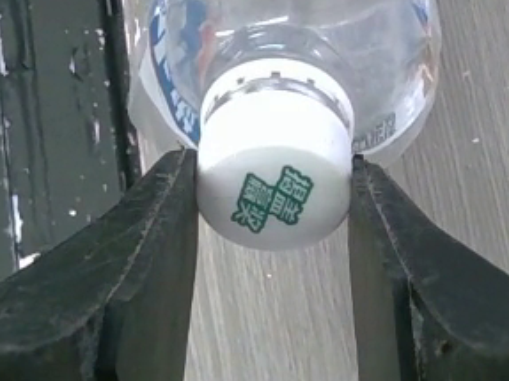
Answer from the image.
Q: 6 cm: is the white bottle cap wider than that? (yes/no)
A: no
Q: depth from camera for the white bottle cap
A: 13.2 cm
